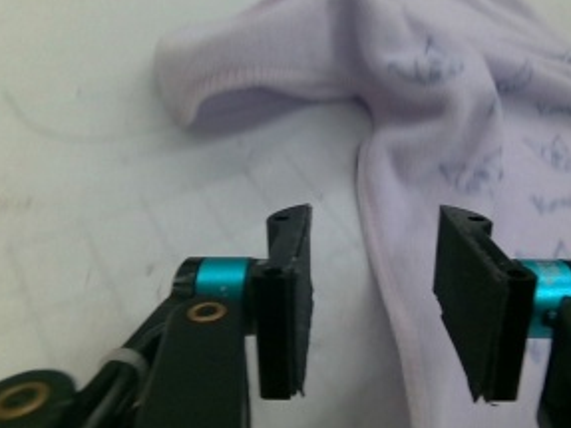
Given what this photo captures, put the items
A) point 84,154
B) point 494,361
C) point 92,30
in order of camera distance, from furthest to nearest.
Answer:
1. point 92,30
2. point 84,154
3. point 494,361

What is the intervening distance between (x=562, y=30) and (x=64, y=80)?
0.354m

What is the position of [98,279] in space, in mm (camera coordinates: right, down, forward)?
(-54, 19, 132)

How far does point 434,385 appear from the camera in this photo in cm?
11.2

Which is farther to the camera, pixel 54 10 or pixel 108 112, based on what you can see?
pixel 54 10

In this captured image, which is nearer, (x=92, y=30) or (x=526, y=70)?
(x=92, y=30)

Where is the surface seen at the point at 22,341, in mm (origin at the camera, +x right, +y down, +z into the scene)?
(-67, 33, 118)

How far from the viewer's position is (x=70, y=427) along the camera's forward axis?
0.180 ft

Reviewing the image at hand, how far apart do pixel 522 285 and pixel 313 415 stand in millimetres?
74

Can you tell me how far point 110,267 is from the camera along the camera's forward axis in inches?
5.32

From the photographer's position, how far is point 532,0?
13.81 inches

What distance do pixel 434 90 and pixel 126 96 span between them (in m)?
0.129

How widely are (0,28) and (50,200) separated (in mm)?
95

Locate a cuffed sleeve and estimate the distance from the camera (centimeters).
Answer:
[239, 72], 17.4 centimeters

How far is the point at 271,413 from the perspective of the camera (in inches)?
4.61

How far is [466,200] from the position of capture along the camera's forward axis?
176 mm

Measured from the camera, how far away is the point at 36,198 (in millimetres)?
145

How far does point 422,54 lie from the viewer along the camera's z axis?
187 mm
